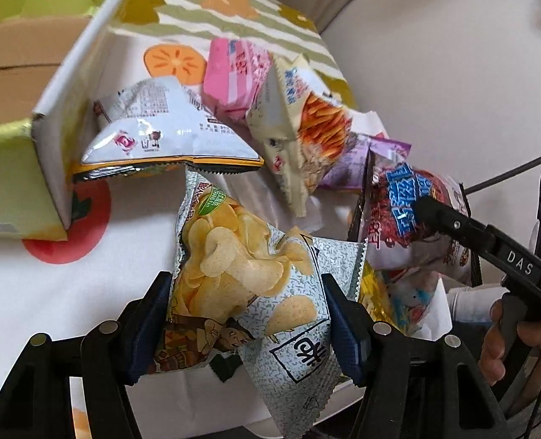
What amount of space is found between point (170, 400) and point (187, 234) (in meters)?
0.129

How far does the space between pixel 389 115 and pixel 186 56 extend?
84.6 centimetres

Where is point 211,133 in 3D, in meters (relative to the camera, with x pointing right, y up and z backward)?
(-0.037, 0.056, -0.158)

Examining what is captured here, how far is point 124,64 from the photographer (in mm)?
209

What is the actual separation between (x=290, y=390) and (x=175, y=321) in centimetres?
5.6

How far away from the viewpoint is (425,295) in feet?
0.727

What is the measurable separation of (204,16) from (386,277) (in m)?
0.846

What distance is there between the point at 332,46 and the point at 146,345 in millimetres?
1443

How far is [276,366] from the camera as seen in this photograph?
0.303 ft

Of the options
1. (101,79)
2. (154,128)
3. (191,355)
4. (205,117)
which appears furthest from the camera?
(101,79)

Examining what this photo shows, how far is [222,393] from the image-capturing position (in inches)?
6.21

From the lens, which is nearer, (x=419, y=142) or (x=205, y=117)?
(x=205, y=117)

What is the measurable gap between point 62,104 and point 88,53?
37 mm

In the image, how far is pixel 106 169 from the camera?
116mm

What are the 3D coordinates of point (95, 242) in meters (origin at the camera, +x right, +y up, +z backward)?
(-0.121, -0.017, -0.150)

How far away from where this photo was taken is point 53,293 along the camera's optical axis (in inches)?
4.77

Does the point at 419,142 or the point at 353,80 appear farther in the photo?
the point at 353,80

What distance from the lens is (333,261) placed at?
0.127m

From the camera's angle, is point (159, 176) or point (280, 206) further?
point (280, 206)

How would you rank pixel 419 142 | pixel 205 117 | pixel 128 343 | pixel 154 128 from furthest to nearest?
pixel 419 142, pixel 205 117, pixel 154 128, pixel 128 343

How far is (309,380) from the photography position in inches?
3.62

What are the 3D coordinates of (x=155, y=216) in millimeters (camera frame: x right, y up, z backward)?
(-86, 2, -182)

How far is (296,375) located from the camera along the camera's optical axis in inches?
3.60
